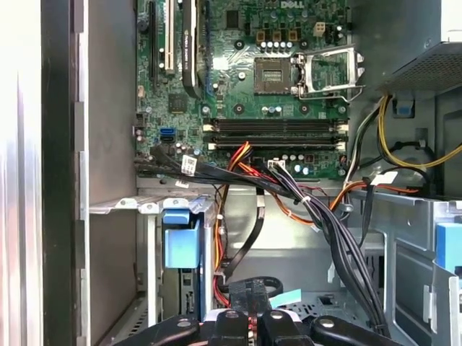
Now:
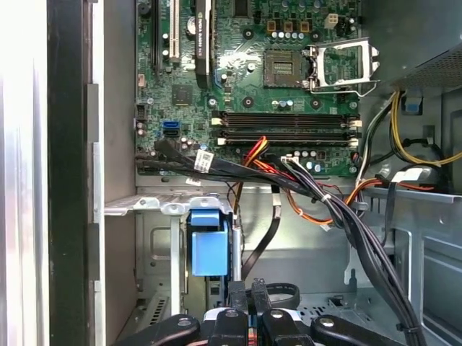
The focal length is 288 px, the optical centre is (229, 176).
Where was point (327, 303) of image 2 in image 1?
[316, 301]
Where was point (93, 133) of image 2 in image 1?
[79, 144]
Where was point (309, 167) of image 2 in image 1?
[297, 170]
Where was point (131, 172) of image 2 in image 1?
[132, 175]
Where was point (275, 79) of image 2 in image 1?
[265, 86]
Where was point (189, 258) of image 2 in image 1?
[163, 252]
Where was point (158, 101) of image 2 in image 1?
[156, 110]
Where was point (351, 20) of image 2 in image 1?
[339, 27]
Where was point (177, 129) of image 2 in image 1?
[173, 135]
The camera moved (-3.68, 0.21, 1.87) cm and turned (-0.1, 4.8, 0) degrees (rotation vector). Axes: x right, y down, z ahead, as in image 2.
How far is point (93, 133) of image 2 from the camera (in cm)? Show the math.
Same point in image 1: (79, 144)
Lens distortion: small
Without the rotation = (79, 144) rotated by (0.1, -4.8, 0) degrees = (47, 142)
Shift in x = 47 − 93 = -46 px
Pixels from centre = 47 − 229 = -182 px
Depth = (focal length × move right − pixels from centre × move ahead) ÷ shift = (288 × (-3.68) − (-182) × 1.87) ÷ (-46) = (-1059.84 − (-340.34)) ÷ (-46) = -719.5 ÷ (-46) = 15.6 cm
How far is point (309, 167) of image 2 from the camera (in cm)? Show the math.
Same point in image 1: (297, 170)
Lens distortion: small
Without the rotation = (297, 170) rotated by (0.1, -4.8, 0) degrees = (272, 170)
Shift in x = 272 − 309 = -37 px
Pixels from centre = 272 − 229 = 43 px
Depth = (focal length × move right − pixels from centre × move ahead) ÷ shift = (288 × (-3.68) − 43 × 1.87) ÷ (-37) = (-1059.84 − 80.41) ÷ (-37) = -1140.25 ÷ (-37) = 30.8 cm
